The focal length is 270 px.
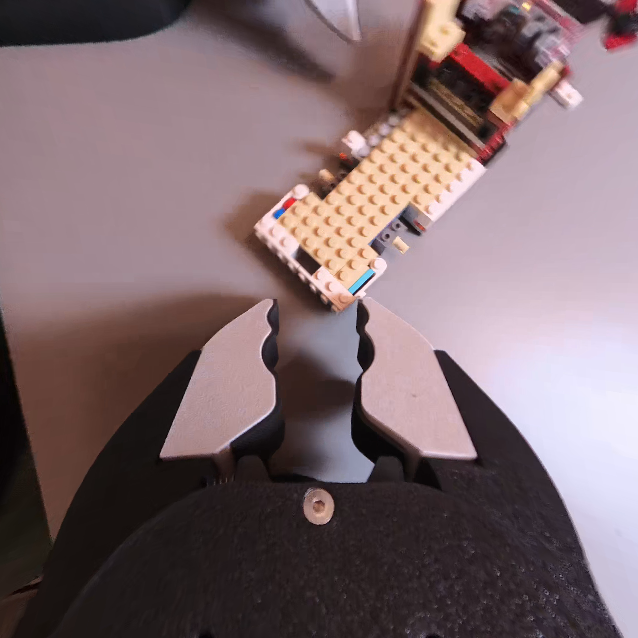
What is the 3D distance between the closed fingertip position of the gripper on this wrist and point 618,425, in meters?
0.176

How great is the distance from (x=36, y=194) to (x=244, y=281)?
0.456 feet

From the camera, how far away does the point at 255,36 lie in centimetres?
17.0

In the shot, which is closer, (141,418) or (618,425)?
(141,418)

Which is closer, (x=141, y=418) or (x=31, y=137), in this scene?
(x=141, y=418)

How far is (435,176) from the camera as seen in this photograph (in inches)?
5.43

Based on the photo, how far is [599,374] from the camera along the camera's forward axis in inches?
5.82

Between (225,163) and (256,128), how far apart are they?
0.029 metres

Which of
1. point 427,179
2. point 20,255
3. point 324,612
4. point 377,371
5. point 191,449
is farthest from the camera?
point 20,255

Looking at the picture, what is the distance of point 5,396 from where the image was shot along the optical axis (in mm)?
156

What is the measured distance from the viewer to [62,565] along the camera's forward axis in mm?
45

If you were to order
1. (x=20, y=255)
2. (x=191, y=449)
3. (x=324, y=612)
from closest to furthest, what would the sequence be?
(x=324, y=612)
(x=191, y=449)
(x=20, y=255)

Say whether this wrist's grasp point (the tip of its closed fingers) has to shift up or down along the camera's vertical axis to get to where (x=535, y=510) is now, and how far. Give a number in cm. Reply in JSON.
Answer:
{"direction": "down", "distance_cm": 4.6}

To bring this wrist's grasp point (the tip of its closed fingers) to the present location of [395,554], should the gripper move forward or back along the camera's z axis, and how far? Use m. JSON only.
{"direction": "back", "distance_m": 0.100}

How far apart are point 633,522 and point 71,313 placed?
32.9 cm

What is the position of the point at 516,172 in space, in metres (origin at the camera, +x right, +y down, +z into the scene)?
(0.117, -0.087, 0.159)

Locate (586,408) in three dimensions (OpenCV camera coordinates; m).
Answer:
(0.146, 0.049, 0.146)

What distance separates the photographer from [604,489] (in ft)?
0.467

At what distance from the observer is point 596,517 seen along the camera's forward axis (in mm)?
141

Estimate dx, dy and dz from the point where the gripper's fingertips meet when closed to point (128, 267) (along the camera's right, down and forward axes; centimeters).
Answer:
(-11.2, -2.2, 1.4)

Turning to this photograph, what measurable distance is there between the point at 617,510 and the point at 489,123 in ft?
0.683

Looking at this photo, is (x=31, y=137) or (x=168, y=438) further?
(x=31, y=137)

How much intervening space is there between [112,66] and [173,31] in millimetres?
45

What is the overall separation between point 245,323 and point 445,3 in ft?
0.495

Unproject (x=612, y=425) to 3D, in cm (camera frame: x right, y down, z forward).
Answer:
(15.9, 5.8, 14.5)

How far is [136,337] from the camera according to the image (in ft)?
0.506

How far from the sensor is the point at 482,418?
0.229 feet
